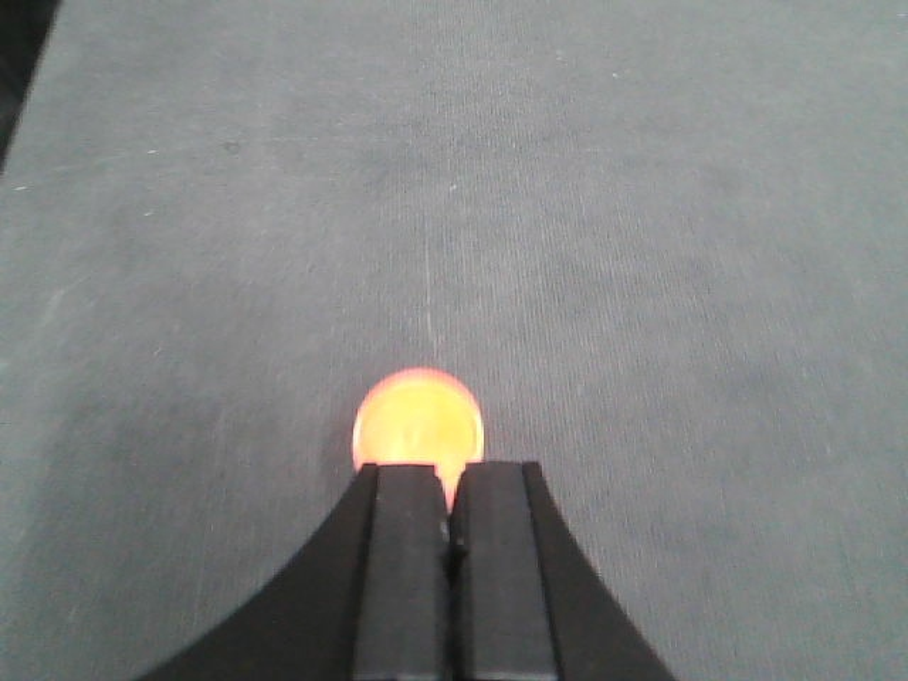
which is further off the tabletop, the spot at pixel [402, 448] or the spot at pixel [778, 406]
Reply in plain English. The one that's higher is the spot at pixel [402, 448].
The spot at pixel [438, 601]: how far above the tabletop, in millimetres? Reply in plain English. Measured up from the tabletop, the spot at pixel [438, 601] is at 225 mm.
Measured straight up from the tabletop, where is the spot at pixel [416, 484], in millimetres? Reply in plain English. Relative to the tabletop, the height of the spot at pixel [416, 484] is 213 mm.
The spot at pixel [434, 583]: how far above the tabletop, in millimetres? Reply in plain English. Relative to the tabletop, the height of the spot at pixel [434, 583] is 224 mm.
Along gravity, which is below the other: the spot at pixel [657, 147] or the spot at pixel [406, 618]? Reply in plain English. Of the spot at pixel [657, 147] and the spot at pixel [406, 618], the spot at pixel [657, 147] is lower.
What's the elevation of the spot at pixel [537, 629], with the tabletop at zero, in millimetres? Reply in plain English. The spot at pixel [537, 629] is 232 mm above the tabletop.
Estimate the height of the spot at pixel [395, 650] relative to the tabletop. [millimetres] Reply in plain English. Measured up from the tabletop, the spot at pixel [395, 650] is at 231 mm.
